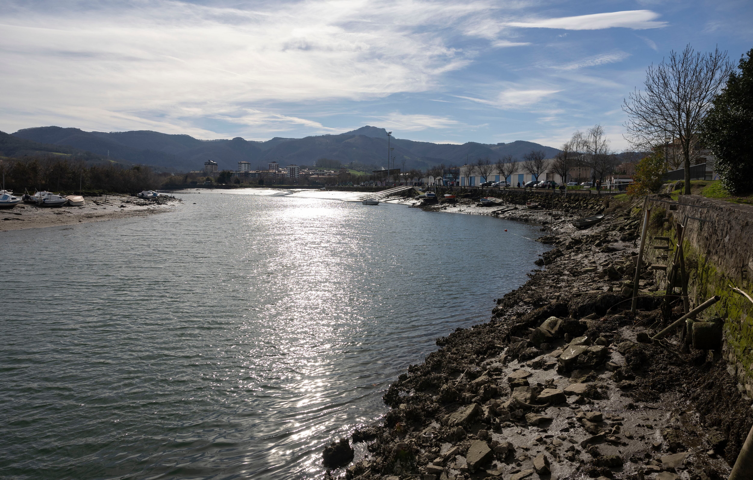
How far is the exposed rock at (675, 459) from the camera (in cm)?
556.2
